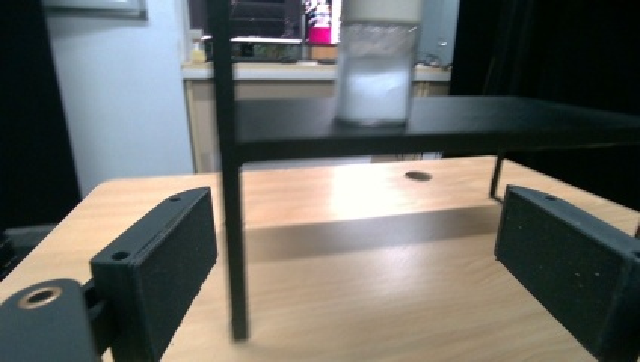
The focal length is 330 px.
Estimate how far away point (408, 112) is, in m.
0.26
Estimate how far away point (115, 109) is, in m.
1.41
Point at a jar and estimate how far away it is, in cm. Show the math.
Location: (381, 21)
Endpoints: (339, 57), (412, 65)
Apparent size = sqrt((412 - 339)^2 + (65 - 57)^2) = 73 px
True size ≈ 5.6 cm
Distance = focal length * true size / apparent size = 330 * 5.6 / 73 = 25.3 cm
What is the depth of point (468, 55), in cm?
148.6
